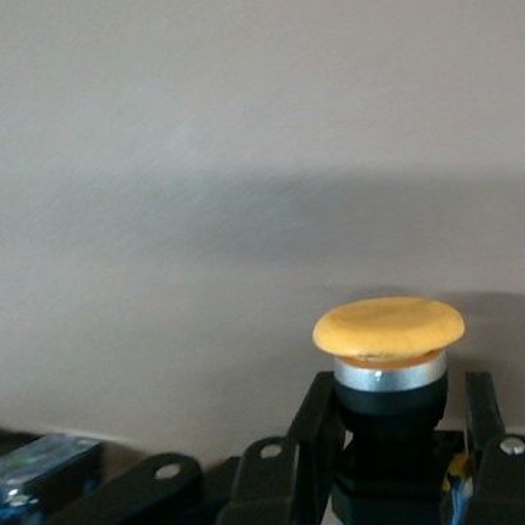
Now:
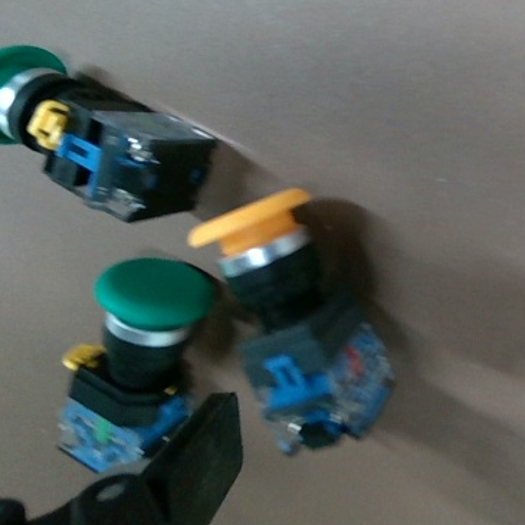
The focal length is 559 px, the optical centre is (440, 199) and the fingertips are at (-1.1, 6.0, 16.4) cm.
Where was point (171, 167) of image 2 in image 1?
[56, 496]
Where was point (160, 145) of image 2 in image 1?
[36, 483]
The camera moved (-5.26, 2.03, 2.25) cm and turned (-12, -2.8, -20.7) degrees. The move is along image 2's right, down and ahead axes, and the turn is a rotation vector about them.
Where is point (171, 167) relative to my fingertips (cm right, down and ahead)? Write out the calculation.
Match in image 1: (56, 496)
Lens distortion: small
Without the rotation = (56, 496) rotated by (12, 2.8, 20.7) degrees = (62, 223)
Disparity in x = 62 - 171 = -109 px
Pixels from centre = 62 - 440 = -378 px
Depth = (focal length * move right - pixels from centre * move ahead) / disparity = (559 * (-5.26) - (-378) * 2.25) / (-109) = (-2940.34 - (-850.5)) / (-109) = -2089.84 / (-109) = 19.2 cm
Right of the camera = (x - centre x) * depth / focal length = (171 - 440) * 19.2 / 559 = -9.2 cm
Down from the camera = (y - centre y) * depth / focal length = (167 - 199) * 19.2 / 559 = -1.1 cm
From the fingertips = (right, down, depth) - fingertips = (-9.2, -1.1, 19.2) - (-1.1, 6.0, 16.4) = (-8.1, -7.1, 2.8) cm
Would the fingertips close on that exact spot? no
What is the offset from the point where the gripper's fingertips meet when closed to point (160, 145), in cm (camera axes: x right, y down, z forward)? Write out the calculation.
Match in image 1: (36, 483)
Lens distortion: small
Without the rotation = (36, 483) rotated by (12, 2.8, 20.7) degrees = (48, 205)
Disparity in x = 48 - 160 = -112 px
Pixels from centre = 48 - 440 = -392 px
Depth = (focal length * move right - pixels from centre * move ahead) / disparity = (559 * (-5.26) - (-392) * 2.25) / (-112) = (-2940.34 - (-882)) / (-112) = -2058.34 / (-112) = 18.4 cm
Right of the camera = (x - centre x) * depth / focal length = (160 - 440) * 18.4 / 559 = -9.2 cm
Down from the camera = (y - centre y) * depth / focal length = (145 - 199) * 18.4 / 559 = -1.8 cm
From the fingertips = (right, down, depth) - fingertips = (-9.2, -1.8, 18.4) - (-1.1, 6.0, 16.4) = (-8.1, -7.8, 2.0) cm
Would the fingertips close on that exact spot? no
